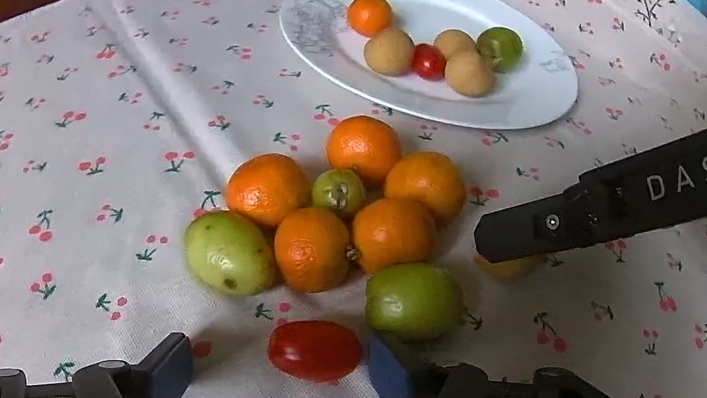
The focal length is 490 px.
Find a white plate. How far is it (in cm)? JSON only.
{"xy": [537, 93], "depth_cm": 26.7}
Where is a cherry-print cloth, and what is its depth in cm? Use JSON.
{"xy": [4, 205], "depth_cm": 20.7}
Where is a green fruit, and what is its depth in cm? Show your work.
Pixel: (227, 249)
Edges: (186, 261), (272, 246)
Size in pixels = sqrt((272 - 186)^2 + (261 - 246)^2) = 87 px
True size ≈ 3.2 cm
Distance from the camera = focal length * true size / size in pixels = 490 * 3.2 / 87 = 18.0 cm
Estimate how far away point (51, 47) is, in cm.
29.4
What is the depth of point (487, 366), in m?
0.164
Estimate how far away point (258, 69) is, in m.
0.280
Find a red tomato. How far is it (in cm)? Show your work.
Pixel: (317, 352)
Edges: (315, 320), (315, 382)
Size in pixels = 382 - 320 = 62 px
True size ≈ 2.0 cm
Distance from the camera = focal length * true size / size in pixels = 490 * 2.0 / 62 = 15.8 cm
